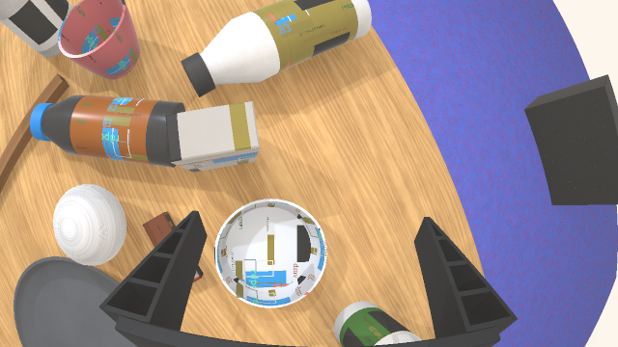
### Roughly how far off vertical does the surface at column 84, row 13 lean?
4 deg

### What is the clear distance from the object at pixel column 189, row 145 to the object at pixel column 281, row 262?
28 millimeters

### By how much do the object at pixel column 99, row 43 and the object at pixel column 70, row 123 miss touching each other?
19 millimeters

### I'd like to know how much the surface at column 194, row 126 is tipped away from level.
0 deg

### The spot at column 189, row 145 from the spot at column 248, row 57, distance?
73 millimeters

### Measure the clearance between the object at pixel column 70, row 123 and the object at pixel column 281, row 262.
51 millimeters

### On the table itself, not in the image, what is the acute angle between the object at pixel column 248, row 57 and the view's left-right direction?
33 deg

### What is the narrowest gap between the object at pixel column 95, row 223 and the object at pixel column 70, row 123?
19 millimeters

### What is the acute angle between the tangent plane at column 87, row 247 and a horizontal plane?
35 deg

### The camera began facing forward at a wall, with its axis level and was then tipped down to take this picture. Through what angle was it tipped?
76 deg

